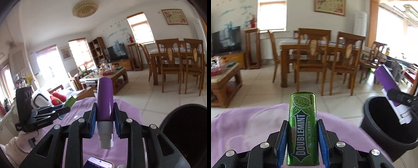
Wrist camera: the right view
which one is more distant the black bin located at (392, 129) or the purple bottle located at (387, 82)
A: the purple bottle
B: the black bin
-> B
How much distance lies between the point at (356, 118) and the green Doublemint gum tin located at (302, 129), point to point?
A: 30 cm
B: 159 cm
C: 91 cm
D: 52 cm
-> B
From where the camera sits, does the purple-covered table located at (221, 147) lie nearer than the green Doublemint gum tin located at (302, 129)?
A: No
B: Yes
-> A
